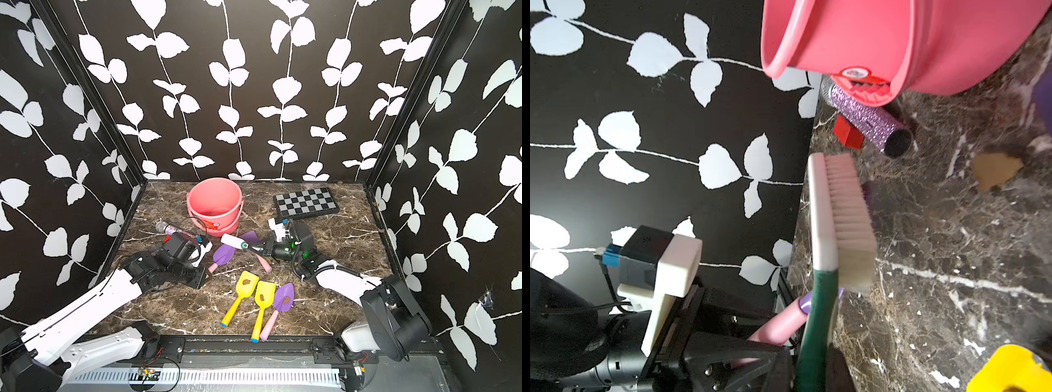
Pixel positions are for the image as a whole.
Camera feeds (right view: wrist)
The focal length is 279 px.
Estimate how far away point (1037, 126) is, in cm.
19.9
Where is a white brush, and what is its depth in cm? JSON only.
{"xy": [842, 220], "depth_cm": 12.5}
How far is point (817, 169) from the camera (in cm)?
15.5
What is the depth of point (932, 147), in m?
0.290
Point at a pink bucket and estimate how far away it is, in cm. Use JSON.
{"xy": [949, 30], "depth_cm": 18.6}
